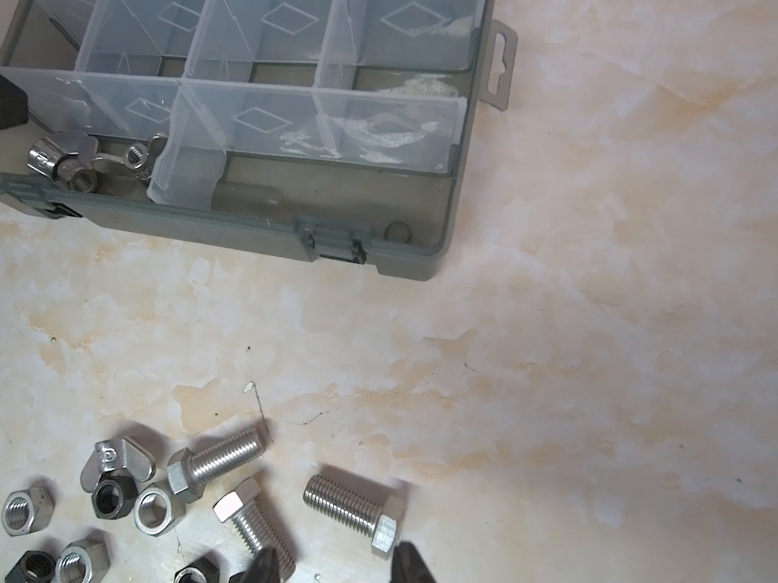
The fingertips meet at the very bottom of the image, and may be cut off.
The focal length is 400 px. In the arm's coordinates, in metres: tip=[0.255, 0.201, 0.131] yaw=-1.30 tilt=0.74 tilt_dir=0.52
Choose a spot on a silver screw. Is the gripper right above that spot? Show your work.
Silver screw: pixel (371, 517)
Going straight down, the gripper lands at: (378, 504)
Error right in the image ≈ -0.004 m
Error up in the image ≈ -0.005 m
Image right, in the arm's axes = (cos(yaw), sin(yaw)) = (cos(-1.30), sin(-1.30)) = (0.267, -0.964)
Image up, in the arm's axes = (-sin(yaw), cos(yaw)) = (0.964, 0.267)
Move = error right · image right + error up · image up = -0.004 · (0.267, -0.964) + (-0.005) · (0.964, 0.267) = (-0.006, 0.003) m
Goal = tip + move = (0.255, 0.201) + (-0.006, 0.003) = (0.249, 0.204) m
Length of the move = √((-0.006)² + 0.003²) = 0.007 m
Lined up (within 0.02 m)? 0.007 < 0.02, so yes
